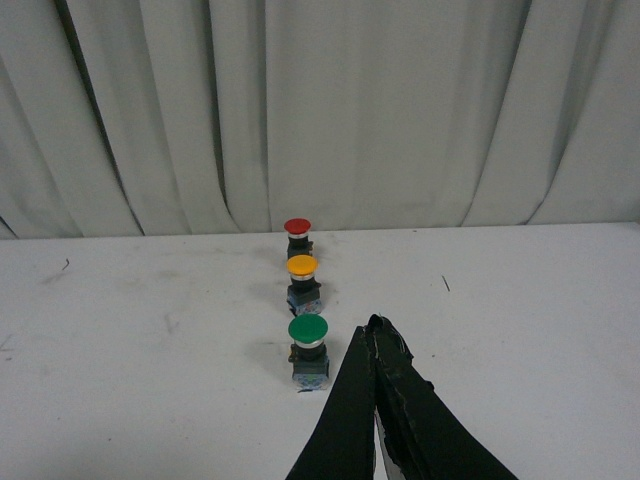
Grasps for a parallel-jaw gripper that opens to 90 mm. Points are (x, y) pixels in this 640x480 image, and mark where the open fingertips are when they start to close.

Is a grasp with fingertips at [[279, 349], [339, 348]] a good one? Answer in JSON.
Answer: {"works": true}

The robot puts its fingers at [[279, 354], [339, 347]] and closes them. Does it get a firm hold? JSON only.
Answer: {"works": true}

